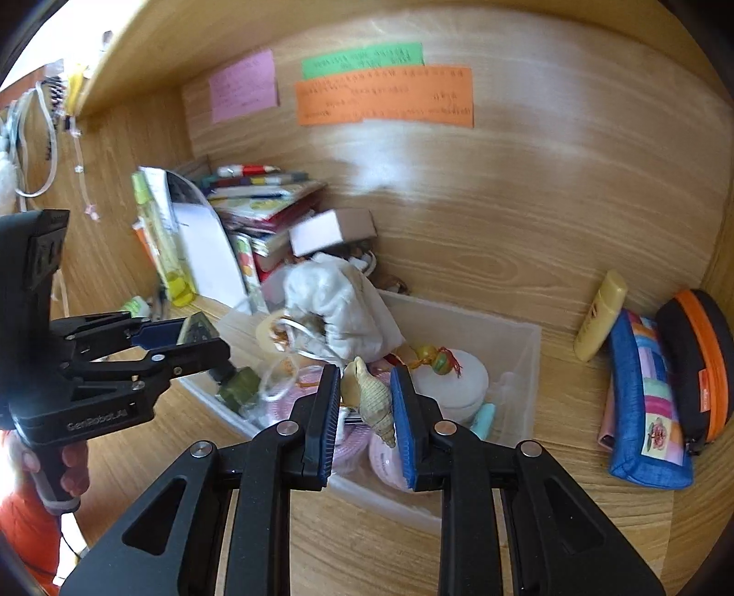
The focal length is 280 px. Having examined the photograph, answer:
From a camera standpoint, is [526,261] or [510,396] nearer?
[510,396]

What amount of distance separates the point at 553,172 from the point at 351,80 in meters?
0.23

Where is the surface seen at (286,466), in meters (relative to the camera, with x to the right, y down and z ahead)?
(-0.021, 0.044, 0.066)

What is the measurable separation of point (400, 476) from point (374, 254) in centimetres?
27.2

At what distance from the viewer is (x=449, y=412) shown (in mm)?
193

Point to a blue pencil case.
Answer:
[646,404]

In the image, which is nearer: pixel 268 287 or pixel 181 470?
pixel 181 470

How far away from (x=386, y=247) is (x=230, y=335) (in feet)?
0.69

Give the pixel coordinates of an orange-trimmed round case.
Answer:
(697, 361)

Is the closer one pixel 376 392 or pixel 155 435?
pixel 376 392

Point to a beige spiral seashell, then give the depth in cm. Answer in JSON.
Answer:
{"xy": [372, 399], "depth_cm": 11.5}

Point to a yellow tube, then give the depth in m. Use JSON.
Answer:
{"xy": [602, 315], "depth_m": 0.205}

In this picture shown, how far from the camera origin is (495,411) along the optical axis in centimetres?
19.4

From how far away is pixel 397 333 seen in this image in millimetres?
239

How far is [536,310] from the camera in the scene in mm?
291

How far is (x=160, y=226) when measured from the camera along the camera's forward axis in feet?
1.02

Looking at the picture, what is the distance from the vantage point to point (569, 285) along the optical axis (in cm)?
25.4

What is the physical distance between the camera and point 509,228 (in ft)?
0.85

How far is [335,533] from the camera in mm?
153

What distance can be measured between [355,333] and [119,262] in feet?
1.42

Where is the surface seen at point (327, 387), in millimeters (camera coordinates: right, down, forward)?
(-13, 31, 102)
